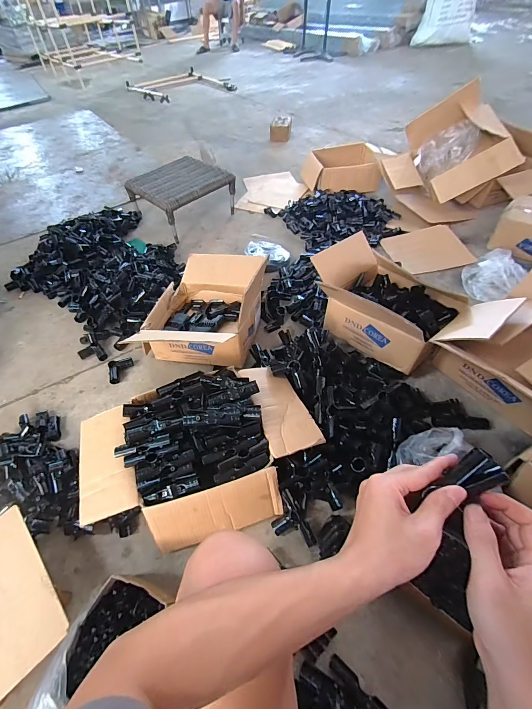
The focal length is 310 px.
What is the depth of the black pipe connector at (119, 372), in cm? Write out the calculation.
Edge pixels: (118, 359), (118, 383)
Physical span ≈ 8.3 cm
Apparent span = 383 - 359 = 24 px
Distance from the camera = focal length * physical span / apparent span = 310 * 8.3 / 24 = 107.2 cm
